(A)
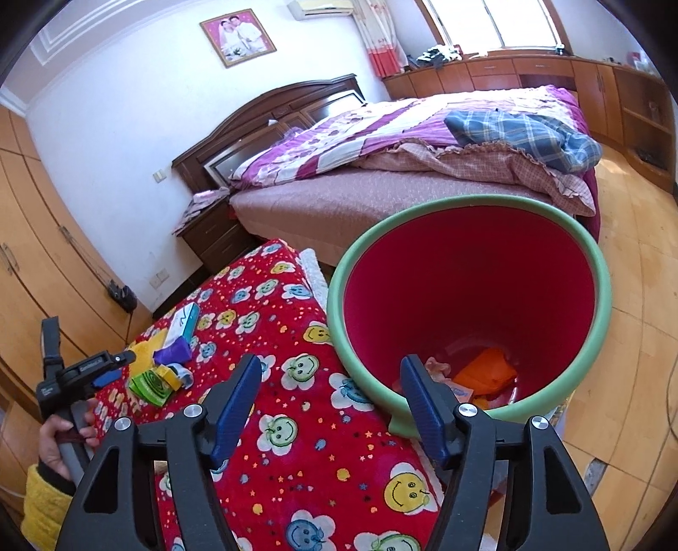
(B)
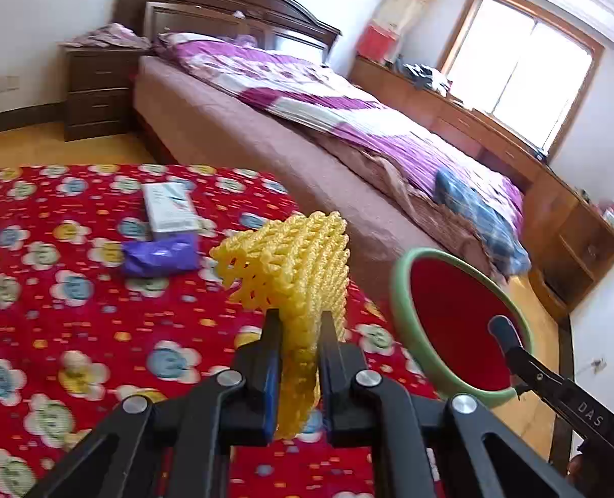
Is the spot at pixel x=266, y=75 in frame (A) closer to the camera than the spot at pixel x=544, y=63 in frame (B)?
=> Yes
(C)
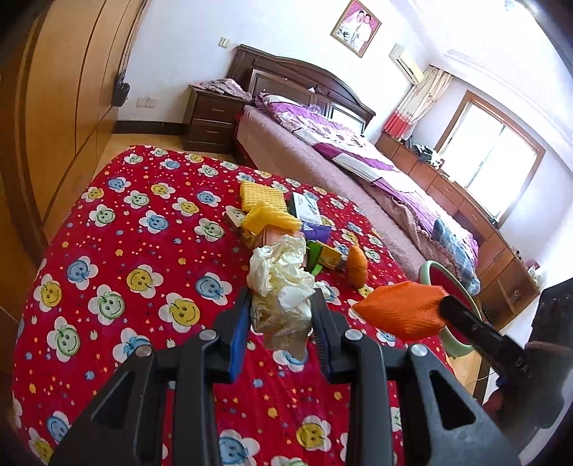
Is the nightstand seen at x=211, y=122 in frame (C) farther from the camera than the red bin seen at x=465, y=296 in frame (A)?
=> Yes
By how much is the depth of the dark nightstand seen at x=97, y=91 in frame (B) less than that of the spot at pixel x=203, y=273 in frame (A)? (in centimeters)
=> 81 cm
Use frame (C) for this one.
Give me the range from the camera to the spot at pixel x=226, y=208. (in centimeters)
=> 32 cm
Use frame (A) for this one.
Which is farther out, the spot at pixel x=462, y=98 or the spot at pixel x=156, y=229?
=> The spot at pixel x=156, y=229
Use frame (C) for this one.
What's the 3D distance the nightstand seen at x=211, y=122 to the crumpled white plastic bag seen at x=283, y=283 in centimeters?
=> 177 cm
